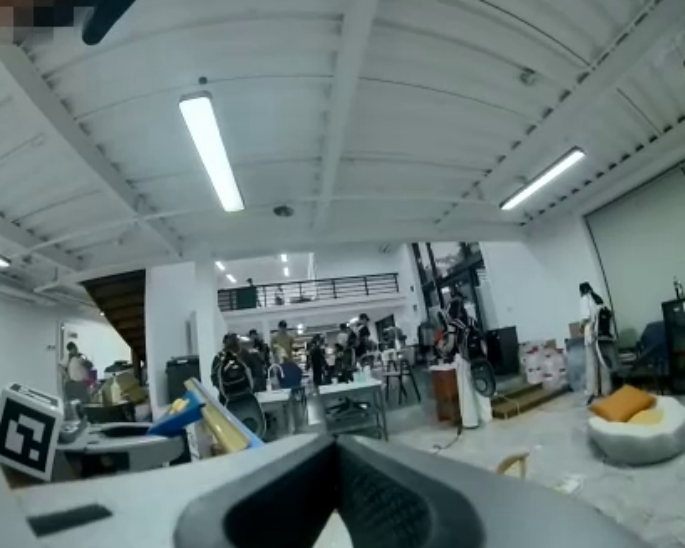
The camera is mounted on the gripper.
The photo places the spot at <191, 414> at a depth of 23 centimetres.
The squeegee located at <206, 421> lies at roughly 22 centimetres from the camera.
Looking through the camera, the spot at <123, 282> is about 314 centimetres away.
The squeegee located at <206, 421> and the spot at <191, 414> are 3 centimetres apart.
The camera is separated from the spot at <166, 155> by 180 centimetres.
